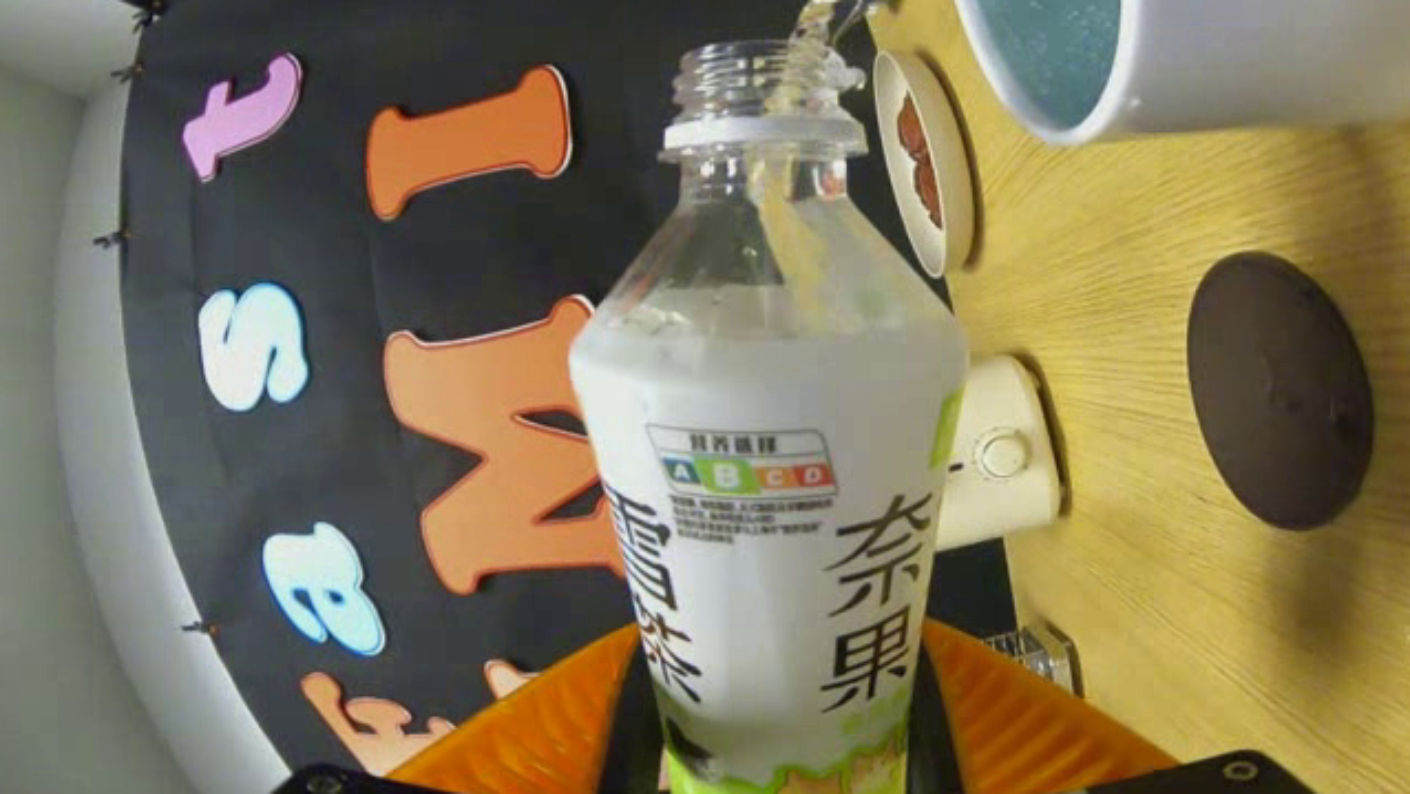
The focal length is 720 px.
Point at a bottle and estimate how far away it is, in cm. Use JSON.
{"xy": [770, 343], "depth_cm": 8.3}
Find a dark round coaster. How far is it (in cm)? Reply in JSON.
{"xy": [1269, 454], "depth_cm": 18.2}
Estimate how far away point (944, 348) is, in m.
0.09
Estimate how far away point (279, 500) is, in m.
0.78
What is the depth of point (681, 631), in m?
0.10
